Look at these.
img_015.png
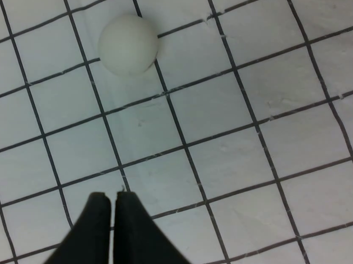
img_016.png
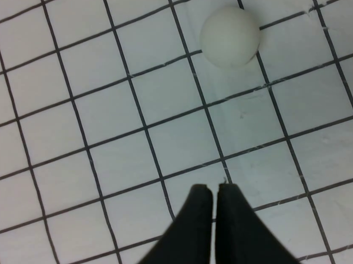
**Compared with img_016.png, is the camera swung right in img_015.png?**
Yes

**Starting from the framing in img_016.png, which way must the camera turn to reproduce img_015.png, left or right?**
Right

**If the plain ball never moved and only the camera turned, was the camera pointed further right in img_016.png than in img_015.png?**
No

